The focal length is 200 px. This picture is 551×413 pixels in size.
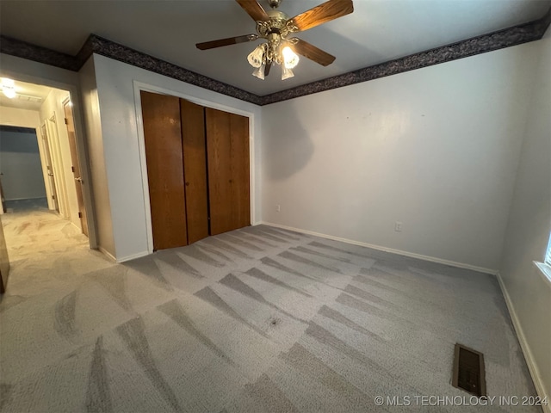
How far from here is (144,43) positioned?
86.2 inches

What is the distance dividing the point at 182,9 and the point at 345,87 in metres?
2.15

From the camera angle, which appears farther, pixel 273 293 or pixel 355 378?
pixel 273 293

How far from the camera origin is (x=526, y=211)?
5.54 feet

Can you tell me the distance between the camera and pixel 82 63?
2.36m

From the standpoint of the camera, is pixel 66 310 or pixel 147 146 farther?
pixel 147 146

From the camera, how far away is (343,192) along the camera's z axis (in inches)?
123

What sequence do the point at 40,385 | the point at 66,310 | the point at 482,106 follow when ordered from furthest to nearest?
the point at 482,106
the point at 66,310
the point at 40,385

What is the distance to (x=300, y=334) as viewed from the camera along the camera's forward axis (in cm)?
143

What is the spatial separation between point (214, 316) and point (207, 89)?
3.05 m

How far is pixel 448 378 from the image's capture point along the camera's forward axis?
1138mm

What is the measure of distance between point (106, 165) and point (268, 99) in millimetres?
2756

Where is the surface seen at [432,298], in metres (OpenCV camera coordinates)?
(1.41, 0.82, 1.83)

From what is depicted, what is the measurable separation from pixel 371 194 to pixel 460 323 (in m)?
1.72

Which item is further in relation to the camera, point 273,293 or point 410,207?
point 410,207

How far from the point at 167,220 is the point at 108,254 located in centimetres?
77

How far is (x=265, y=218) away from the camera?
4262 millimetres

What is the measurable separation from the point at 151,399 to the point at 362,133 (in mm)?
3269

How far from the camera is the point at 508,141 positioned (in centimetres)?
204

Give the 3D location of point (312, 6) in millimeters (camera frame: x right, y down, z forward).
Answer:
(307, -1639, 1673)

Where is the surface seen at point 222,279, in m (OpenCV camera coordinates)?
(-0.55, 0.75, 2.12)

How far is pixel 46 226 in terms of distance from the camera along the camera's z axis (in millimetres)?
3771

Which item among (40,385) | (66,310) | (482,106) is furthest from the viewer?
(482,106)
